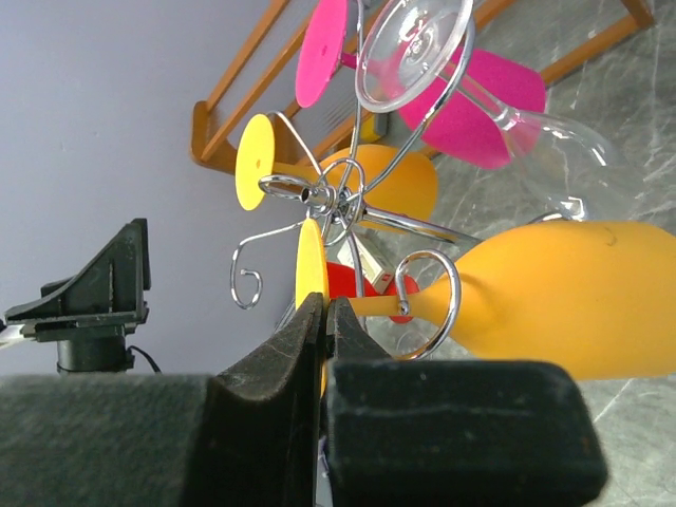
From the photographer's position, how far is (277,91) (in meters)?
0.71

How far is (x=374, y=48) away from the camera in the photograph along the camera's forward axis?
0.21m

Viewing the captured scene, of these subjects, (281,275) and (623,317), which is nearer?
(623,317)

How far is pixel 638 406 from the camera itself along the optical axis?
1.241 feet

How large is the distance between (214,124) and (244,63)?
11.1 cm

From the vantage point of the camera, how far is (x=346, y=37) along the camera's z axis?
25.3 cm

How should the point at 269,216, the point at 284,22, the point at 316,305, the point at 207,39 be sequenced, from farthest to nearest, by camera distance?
the point at 269,216 → the point at 207,39 → the point at 284,22 → the point at 316,305

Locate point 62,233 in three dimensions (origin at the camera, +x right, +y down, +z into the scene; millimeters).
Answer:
(-455, -27, 660)

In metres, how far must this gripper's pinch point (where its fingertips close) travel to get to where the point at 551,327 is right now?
0.08

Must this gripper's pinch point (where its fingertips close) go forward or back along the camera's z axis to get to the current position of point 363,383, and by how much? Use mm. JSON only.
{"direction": "back", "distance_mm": 116}

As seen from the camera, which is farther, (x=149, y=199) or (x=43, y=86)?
(x=149, y=199)

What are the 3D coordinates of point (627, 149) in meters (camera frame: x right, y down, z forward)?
(0.291, -0.104, 0.424)

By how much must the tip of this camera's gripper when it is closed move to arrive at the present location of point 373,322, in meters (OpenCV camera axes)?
(0.048, 0.102, 0.534)

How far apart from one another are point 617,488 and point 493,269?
0.36m

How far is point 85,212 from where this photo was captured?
2.206ft

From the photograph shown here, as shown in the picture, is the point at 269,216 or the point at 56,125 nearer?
the point at 56,125

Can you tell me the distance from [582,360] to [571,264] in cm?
3.7

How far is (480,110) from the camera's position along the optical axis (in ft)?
0.99

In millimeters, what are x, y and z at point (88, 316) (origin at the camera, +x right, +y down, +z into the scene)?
(-220, 56, 352)

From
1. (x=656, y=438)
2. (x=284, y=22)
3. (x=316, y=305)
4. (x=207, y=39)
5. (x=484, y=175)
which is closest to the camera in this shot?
(x=316, y=305)

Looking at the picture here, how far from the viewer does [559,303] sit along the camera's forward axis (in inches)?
6.12

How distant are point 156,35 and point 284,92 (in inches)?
8.86

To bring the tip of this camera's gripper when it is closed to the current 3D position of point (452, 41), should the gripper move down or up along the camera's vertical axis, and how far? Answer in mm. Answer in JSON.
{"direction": "up", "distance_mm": 98}

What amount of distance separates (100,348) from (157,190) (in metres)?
0.41

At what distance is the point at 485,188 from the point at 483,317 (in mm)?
427

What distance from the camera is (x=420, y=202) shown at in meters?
0.38

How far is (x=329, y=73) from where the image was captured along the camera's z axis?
0.805 ft
